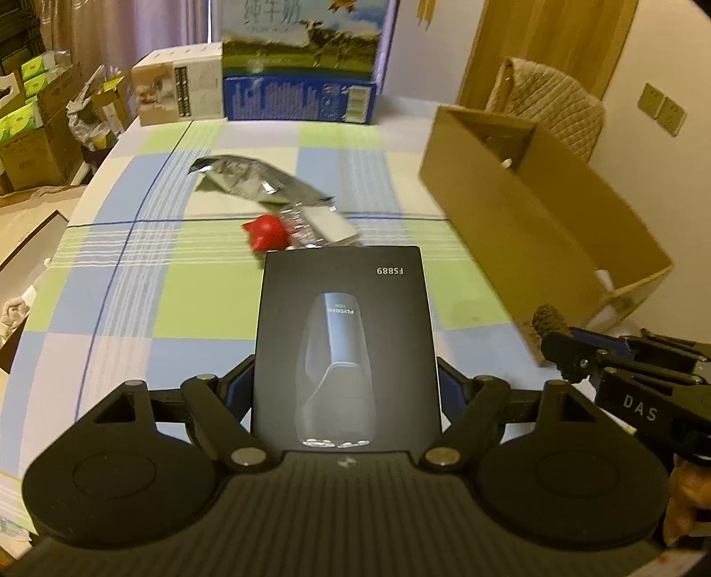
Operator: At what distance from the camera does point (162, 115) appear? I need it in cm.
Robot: 51 centimetres or so.
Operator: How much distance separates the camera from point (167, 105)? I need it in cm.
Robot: Around 50 centimetres.
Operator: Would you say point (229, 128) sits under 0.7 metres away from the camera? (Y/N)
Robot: Y
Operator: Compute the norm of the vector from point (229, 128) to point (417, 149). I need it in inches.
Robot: Around 13 inches.
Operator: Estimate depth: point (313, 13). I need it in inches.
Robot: Somewhere near 16 inches.
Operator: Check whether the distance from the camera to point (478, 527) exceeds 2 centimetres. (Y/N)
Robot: Y
